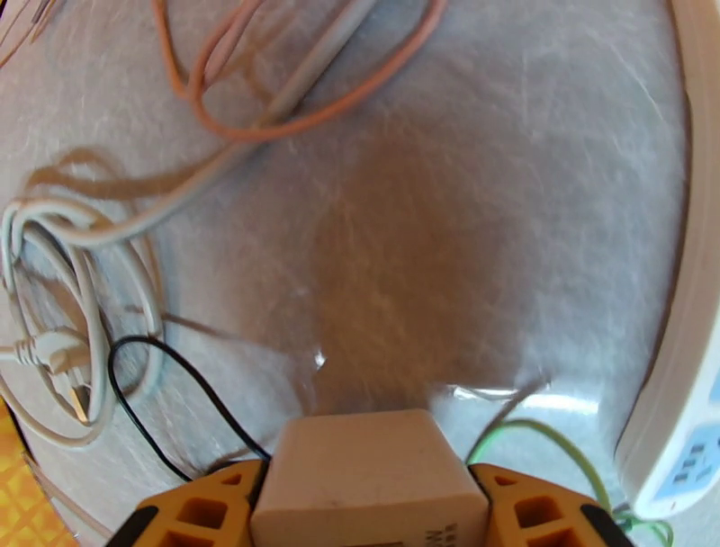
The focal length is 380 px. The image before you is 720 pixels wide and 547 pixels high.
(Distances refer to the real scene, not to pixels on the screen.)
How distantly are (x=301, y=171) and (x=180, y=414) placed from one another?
11.6 cm

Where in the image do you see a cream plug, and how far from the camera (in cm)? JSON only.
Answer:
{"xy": [369, 463], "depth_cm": 8.3}

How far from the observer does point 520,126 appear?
8.8cm

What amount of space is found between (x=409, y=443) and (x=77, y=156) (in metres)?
0.168

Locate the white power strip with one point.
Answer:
(687, 360)

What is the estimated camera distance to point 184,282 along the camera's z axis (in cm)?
12.3

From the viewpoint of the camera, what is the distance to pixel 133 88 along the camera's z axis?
0.104m

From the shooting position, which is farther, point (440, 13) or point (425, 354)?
point (425, 354)

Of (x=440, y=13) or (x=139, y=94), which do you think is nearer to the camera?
(x=440, y=13)

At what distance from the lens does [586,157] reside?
0.086m

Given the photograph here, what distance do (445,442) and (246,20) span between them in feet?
0.453

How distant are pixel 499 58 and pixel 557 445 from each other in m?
0.127

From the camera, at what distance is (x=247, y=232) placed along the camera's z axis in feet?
0.369

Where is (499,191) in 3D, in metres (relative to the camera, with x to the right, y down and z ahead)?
(0.037, -0.026, 0.094)

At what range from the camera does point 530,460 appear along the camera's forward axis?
0.118 metres

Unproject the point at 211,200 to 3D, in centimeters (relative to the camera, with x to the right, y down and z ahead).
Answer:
(-4.8, -2.8, 11.1)

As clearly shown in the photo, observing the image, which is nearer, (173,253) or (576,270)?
(576,270)

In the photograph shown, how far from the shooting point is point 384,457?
8.6 centimetres

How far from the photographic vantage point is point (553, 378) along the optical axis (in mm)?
107
